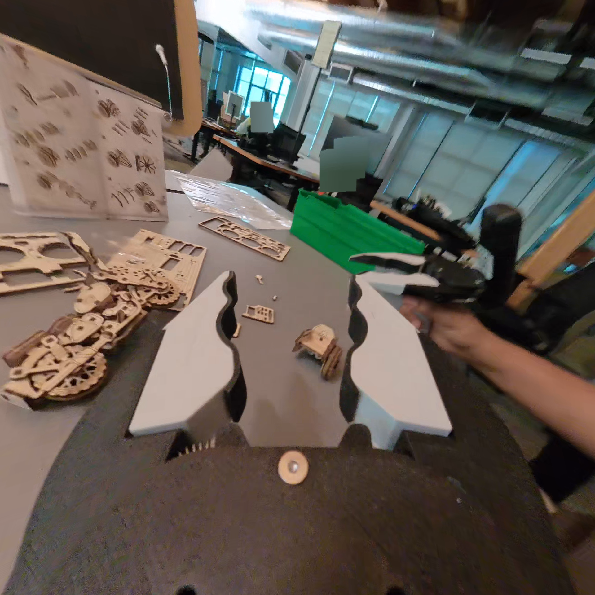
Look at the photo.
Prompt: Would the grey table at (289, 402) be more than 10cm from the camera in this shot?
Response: yes

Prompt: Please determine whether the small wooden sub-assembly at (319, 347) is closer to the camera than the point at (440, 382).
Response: no

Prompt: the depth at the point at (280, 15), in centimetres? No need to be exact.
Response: It's about 472cm away.

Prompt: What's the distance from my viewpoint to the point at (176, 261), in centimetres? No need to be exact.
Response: I'd estimate 33cm.

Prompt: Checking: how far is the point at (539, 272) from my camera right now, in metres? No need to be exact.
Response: Around 2.14m.

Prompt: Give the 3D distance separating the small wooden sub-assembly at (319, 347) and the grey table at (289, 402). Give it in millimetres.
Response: Around 60mm.

